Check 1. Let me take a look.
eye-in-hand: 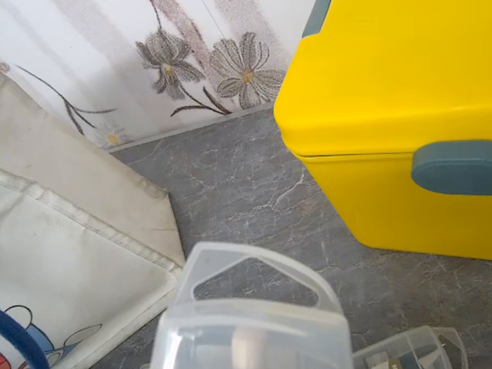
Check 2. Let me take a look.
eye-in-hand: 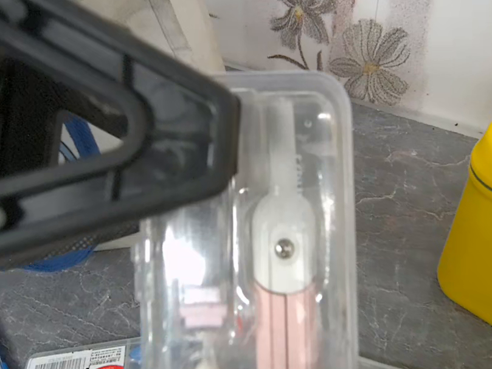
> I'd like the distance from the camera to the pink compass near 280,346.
Relative to the camera, the pink compass near 280,346 sits at a depth of 8.0 centimeters.
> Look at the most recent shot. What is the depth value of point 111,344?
Point 111,344 lies at roughly 31.9 centimeters from the camera.
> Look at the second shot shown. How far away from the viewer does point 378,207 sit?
Seen from the camera, point 378,207 lies at a depth of 40.1 centimeters.
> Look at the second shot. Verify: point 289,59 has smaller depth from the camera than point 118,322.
no
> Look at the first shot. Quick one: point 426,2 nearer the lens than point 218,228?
yes
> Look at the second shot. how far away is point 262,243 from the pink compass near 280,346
The estimated distance from point 262,243 to the pink compass near 280,346 is 1.9 centimeters.
